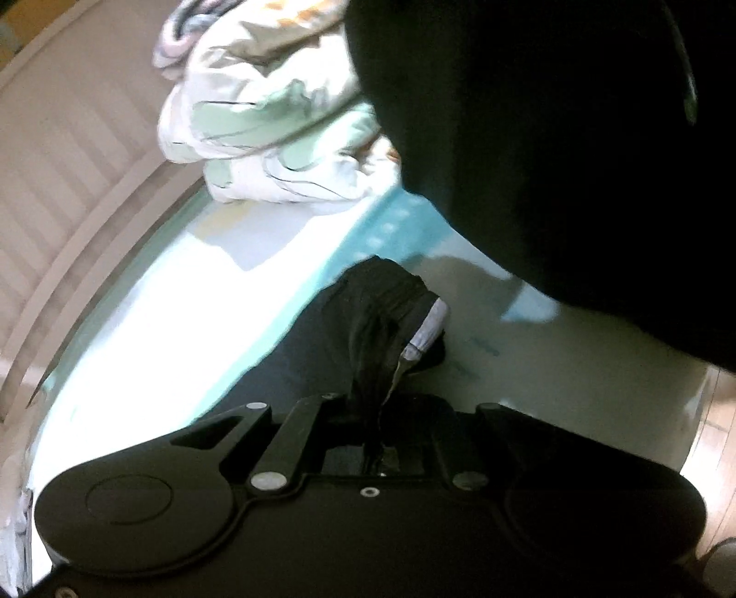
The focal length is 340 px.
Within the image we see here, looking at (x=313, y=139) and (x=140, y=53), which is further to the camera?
(x=140, y=53)

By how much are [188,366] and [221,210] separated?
45.9cm

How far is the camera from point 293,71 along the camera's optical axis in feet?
0.96

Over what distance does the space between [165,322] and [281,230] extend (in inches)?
9.57

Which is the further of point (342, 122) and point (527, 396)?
point (342, 122)

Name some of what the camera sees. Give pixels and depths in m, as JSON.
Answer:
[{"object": "bed sheet", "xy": [575, 368], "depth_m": 0.145}]

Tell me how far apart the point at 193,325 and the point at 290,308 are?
0.18 metres

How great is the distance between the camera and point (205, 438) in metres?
0.07

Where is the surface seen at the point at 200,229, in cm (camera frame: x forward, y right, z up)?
(67.6, -37.7, 16.5)

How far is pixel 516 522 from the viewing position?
4.4cm

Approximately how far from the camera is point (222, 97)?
0.27 m

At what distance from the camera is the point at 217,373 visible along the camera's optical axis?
0.950ft

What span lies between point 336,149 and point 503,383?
0.29m

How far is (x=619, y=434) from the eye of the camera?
0.12 m

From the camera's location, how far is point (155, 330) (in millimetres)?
467

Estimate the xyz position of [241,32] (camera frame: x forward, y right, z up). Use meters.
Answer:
(0.257, -0.137, 0.285)

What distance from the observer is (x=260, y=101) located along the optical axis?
11.00 inches

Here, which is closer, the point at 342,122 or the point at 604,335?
the point at 604,335
